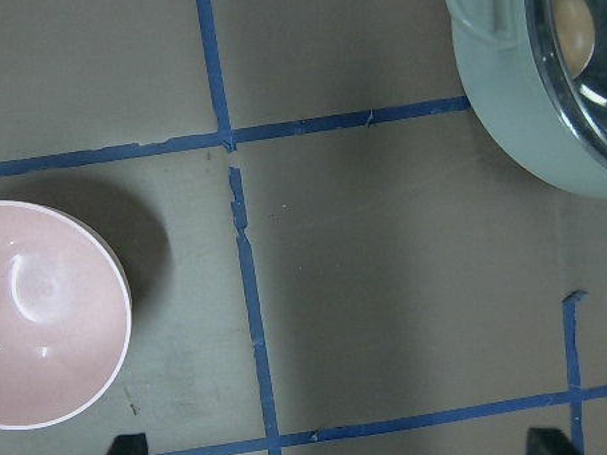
Input: Distance from camera to pixel [142, 70]: does it exceed 20 centimeters? Reply YES or NO.
Output: YES
Input: What is the distance between the camera and pixel [20, 370], in centimeters? Answer in a sentence.
Output: Measured from the camera, pixel [20, 370] is 43.5 centimeters away.
Input: What's the z-distance of pixel [99, 63] from the camera, in centimeters? Answer in a sentence.
Output: Measured from the camera, pixel [99, 63] is 42.4 centimeters away.
Input: distance between pixel [59, 3] and pixel [20, 370], in centimeters? Tell me briefly.
Output: Straight-line distance, pixel [59, 3] to pixel [20, 370]: 25.8 centimeters.
Input: Find out if pixel [374, 270] is farther than 24 centimeters from the camera
Reply YES or NO.
Output: YES
Input: Let me know the depth of pixel [246, 66]. In centimeters, please. Answer in a sentence.
Output: Pixel [246, 66] appears at a camera distance of 43.2 centimeters.
